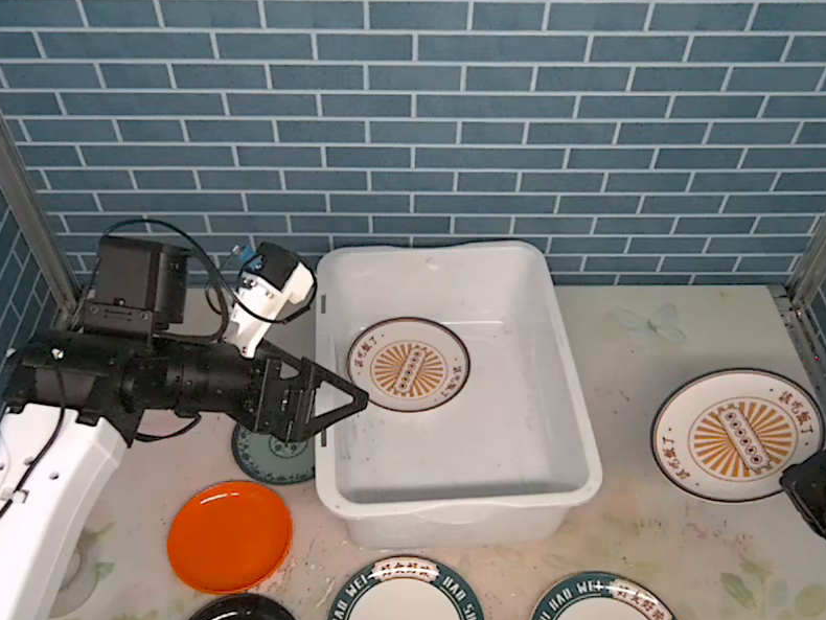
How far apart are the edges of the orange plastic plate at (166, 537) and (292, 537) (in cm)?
15.7
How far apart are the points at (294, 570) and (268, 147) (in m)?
0.565
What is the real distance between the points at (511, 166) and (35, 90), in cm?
64.1
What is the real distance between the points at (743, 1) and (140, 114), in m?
0.771
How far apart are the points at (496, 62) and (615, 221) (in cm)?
33.1
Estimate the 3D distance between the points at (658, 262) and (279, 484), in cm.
69.8
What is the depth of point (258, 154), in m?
1.073
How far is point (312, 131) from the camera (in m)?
1.052
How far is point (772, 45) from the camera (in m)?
0.964
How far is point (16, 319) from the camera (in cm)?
112.8
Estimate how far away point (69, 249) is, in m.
1.212
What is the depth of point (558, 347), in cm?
97.6
